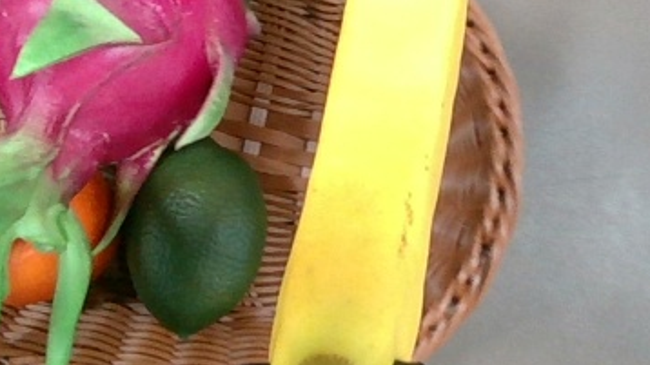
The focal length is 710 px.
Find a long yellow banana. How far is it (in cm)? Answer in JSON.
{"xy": [349, 305], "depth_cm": 14.9}
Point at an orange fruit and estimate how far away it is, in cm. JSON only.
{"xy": [31, 266], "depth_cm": 28.1}
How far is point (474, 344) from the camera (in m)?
0.377
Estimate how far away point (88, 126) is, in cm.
27.8
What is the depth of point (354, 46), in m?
0.176
